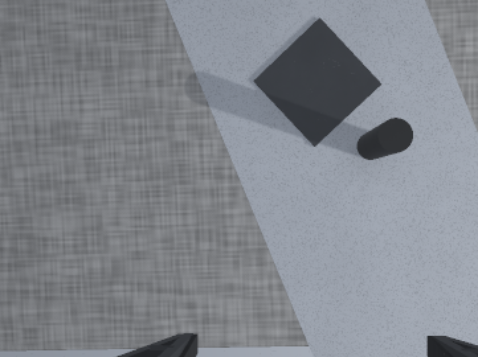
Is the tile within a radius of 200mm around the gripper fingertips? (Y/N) N
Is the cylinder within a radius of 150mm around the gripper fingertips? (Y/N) N
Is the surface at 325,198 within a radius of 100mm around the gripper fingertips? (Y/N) N
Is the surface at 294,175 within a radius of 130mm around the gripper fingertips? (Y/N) N
